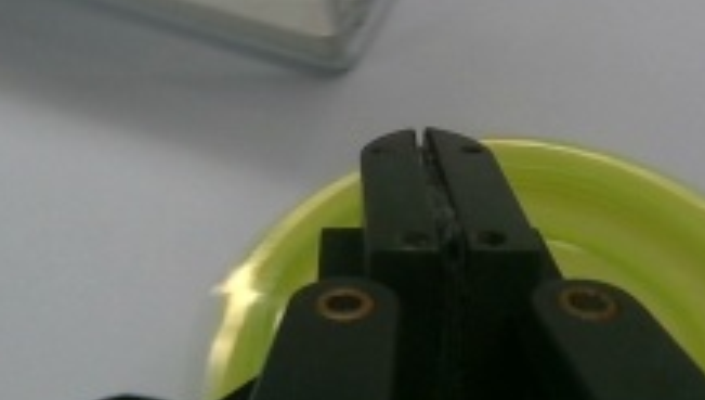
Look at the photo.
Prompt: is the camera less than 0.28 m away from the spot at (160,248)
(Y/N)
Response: Y

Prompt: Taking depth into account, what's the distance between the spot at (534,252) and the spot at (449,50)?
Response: Around 161 mm.

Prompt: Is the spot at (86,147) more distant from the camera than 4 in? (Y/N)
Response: Y

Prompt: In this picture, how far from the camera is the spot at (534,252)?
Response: The spot at (534,252) sits about 80 mm away.

